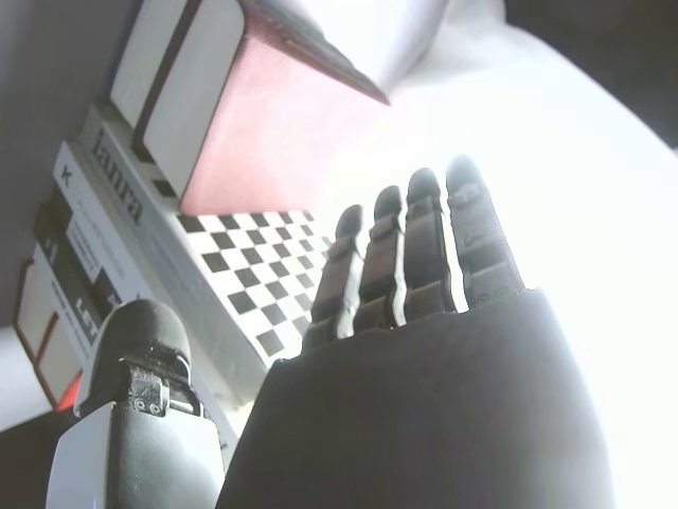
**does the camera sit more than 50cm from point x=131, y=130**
No

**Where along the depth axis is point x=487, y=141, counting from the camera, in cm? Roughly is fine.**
About 34cm

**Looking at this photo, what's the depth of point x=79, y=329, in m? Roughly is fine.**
About 0.21m

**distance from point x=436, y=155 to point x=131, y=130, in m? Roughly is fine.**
About 0.26m

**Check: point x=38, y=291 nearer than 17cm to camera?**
No

